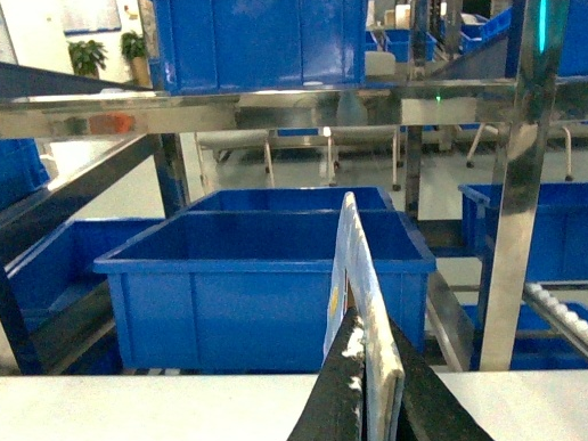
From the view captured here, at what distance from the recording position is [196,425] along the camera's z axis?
0.52m

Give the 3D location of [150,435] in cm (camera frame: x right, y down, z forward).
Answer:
(-15.8, 23.9, 51.7)

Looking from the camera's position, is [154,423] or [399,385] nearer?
[399,385]

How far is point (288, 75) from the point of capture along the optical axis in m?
0.72

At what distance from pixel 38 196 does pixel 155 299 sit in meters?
0.33

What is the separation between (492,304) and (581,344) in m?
0.32

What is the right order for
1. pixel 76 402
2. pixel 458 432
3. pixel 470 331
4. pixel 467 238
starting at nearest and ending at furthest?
pixel 458 432 < pixel 76 402 < pixel 470 331 < pixel 467 238

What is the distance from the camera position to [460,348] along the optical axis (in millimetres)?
711

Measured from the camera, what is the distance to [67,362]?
76.1 cm

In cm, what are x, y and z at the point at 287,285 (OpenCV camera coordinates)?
(-0.8, 8.7, 62.3)

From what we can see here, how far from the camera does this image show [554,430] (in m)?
0.47

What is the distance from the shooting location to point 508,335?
0.54 meters

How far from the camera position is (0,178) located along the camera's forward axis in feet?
2.62

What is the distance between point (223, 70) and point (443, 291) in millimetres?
543

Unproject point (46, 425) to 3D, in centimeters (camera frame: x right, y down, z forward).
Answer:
(-28.2, 23.4, 53.9)

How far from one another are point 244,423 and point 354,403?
0.50 meters

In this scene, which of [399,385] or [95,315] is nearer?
[399,385]

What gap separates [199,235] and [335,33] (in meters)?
0.50

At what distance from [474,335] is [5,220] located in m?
0.70

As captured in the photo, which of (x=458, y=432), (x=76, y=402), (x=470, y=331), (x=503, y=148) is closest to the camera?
(x=458, y=432)

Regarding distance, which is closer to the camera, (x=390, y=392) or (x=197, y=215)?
(x=390, y=392)

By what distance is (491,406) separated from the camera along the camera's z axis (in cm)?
50.6

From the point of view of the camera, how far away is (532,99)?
0.42 metres
